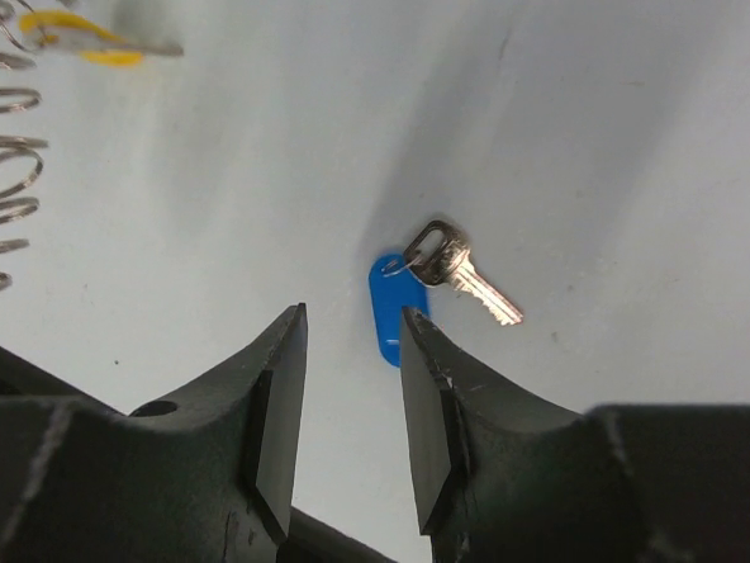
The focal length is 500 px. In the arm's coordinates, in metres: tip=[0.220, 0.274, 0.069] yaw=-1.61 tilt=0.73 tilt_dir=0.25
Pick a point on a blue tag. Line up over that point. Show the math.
Blue tag: at (394, 287)
Going straight down, the gripper lands at: (387, 278)
Gap right in the image ≈ 0.003 m
Gap up in the image ≈ -0.004 m
Image right, in the arm's axes = (cos(yaw), sin(yaw)) = (cos(-1.61), sin(-1.61)) = (-0.039, -0.999)
Image up, in the arm's axes = (-sin(yaw), cos(yaw)) = (0.999, -0.039)
Move = gap right * image right + gap up * image up = 0.003 * (-0.039, -0.999) + (-0.004) * (0.999, -0.039) = (-0.004, -0.003) m
New position = tip + move = (0.220, 0.274) + (-0.004, -0.003) = (0.216, 0.271) m
Distance to move = sqrt((-0.004)^2 + (-0.003)^2) = 0.005 m
Lined up before the move (within 0.02 m)? 0.005 < 0.02, so yes
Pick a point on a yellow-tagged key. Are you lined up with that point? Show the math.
Yellow-tagged key: at (65, 31)
Going straight down, the gripper lands at: (387, 278)
Gap right in the image ≈ -0.137 m
Gap up in the image ≈ 0.102 m
Image right, in the arm's axes = (cos(yaw), sin(yaw)) = (cos(-1.61), sin(-1.61)) = (-0.039, -0.999)
Image up, in the arm's axes = (-sin(yaw), cos(yaw)) = (0.999, -0.039)
Move = gap right * image right + gap up * image up = -0.137 * (-0.039, -0.999) + 0.102 * (0.999, -0.039) = (0.107, 0.133) m
New position = tip + move = (0.220, 0.274) + (0.107, 0.133) = (0.327, 0.407) m
Distance to move = sqrt(0.107^2 + 0.133^2) = 0.171 m
Lined up (within 0.02 m)? 0.171 >= 0.02, so no
